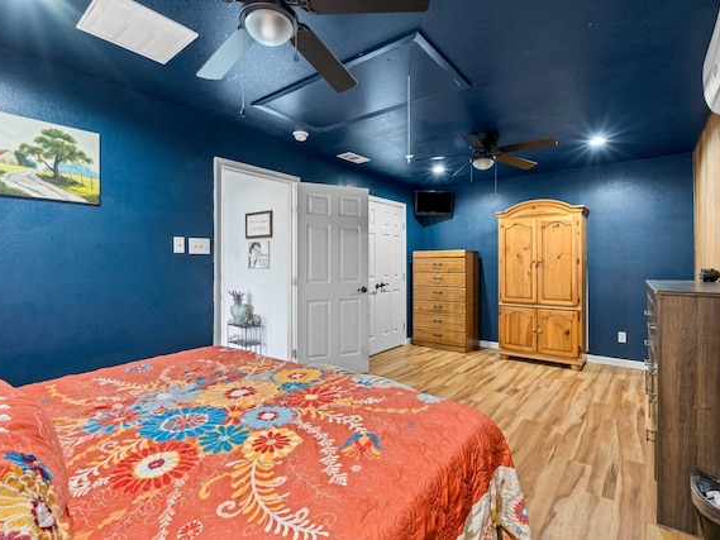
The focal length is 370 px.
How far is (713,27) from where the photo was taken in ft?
5.91

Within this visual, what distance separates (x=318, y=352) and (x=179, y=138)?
2.28m

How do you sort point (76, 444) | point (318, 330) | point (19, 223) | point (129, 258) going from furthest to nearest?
point (318, 330)
point (129, 258)
point (19, 223)
point (76, 444)

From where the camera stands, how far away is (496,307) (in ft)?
17.1

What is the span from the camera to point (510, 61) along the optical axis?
2.19 meters

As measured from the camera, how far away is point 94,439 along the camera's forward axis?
3.57 feet

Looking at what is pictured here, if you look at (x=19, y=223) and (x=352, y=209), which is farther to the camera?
(x=352, y=209)

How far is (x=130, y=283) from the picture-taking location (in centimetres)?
260

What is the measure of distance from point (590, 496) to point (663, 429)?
1.76 feet

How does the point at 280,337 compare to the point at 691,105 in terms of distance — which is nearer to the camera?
the point at 691,105

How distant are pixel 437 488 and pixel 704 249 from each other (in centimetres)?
384

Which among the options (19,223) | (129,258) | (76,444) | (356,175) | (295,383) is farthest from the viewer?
(356,175)

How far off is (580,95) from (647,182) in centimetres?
227

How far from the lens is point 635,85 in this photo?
2.46m

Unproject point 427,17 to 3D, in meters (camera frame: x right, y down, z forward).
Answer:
(0.33, -1.25, 1.80)

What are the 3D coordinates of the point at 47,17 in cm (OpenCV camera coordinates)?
(-154, -125, 183)

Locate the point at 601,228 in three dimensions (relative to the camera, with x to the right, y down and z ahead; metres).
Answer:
(2.96, -0.51, 4.43)

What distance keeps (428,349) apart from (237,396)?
4018 mm

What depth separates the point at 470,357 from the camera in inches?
186

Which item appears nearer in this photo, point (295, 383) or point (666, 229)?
point (295, 383)

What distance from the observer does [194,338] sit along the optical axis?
117 inches

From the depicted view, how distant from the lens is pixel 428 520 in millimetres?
879

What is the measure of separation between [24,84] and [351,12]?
6.78 feet
